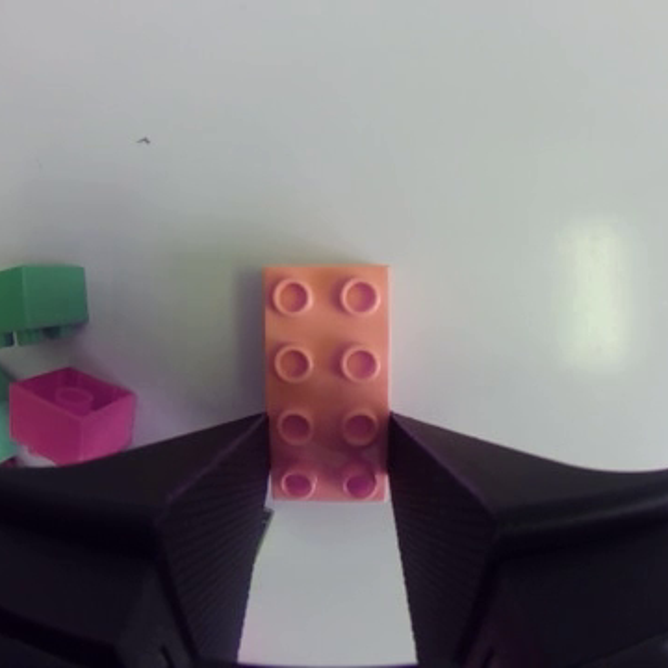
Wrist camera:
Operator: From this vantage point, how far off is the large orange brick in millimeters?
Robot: ~107 mm.
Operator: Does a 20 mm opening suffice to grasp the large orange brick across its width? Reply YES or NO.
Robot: NO.
